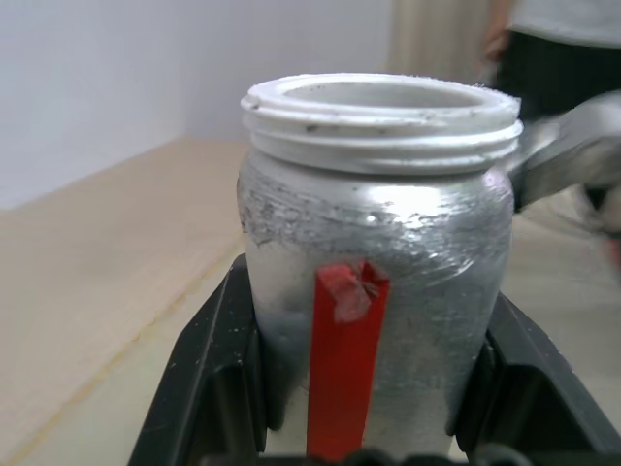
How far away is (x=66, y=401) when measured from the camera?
0.265 m

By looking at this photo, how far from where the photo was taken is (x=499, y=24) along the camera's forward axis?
3.084 ft

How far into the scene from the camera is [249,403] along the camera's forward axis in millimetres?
63

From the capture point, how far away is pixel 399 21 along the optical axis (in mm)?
828

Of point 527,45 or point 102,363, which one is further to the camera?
point 527,45

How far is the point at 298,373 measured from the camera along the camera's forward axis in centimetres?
6.3

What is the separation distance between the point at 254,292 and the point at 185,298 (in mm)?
322

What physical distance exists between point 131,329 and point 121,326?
10 millimetres

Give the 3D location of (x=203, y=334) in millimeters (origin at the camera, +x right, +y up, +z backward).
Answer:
(-18, -17, -64)

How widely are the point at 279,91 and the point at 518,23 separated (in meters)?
1.118

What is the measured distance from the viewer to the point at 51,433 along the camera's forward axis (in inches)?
9.61

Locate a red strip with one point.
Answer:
(343, 363)

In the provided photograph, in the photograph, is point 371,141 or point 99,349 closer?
point 371,141

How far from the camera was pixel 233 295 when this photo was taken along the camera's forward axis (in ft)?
0.234

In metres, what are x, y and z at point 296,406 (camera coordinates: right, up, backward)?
(-0.003, -0.030, -0.066)

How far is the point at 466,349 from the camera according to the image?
60 millimetres
